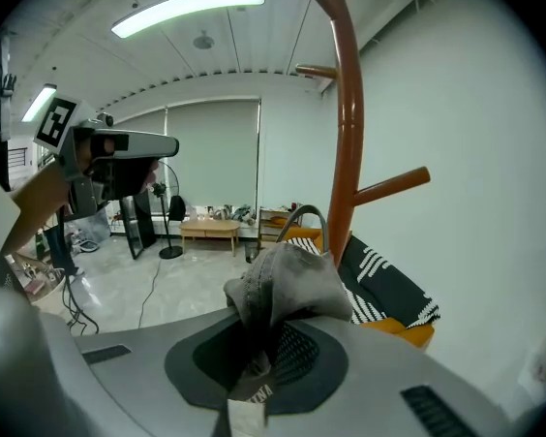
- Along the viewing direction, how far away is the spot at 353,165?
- 0.16 m.
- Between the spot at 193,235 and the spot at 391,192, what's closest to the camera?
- The spot at 391,192.
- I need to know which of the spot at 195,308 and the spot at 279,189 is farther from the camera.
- The spot at 279,189.
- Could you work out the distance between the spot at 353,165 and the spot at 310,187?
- 2.53 m.
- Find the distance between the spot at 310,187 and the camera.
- 2.57 m.
